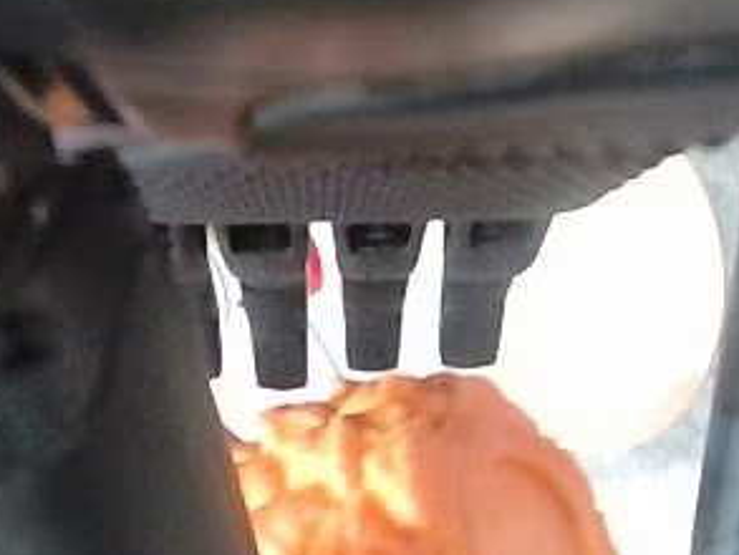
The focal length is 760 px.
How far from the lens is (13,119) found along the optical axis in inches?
2.00

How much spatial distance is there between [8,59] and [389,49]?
0.02 meters

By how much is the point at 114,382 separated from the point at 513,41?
0.03 meters

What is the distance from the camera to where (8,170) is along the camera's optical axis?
0.167ft

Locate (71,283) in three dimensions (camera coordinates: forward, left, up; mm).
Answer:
(50, 20, 0)

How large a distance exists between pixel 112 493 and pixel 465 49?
0.123ft

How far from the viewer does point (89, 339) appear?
0.164ft

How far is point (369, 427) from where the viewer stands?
115mm

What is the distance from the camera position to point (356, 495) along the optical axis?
0.11m

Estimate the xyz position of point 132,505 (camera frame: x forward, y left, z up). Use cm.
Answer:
(5.2, 1.7, -1.6)

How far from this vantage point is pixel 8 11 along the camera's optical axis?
0.05 meters

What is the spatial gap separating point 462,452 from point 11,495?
75mm

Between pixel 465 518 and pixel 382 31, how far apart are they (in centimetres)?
7.3

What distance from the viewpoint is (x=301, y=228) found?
0.353 feet

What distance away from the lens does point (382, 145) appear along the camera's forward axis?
63 millimetres

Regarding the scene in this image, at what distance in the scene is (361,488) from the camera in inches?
4.29

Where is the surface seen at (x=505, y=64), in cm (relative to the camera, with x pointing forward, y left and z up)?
(5.4, -0.9, 1.3)
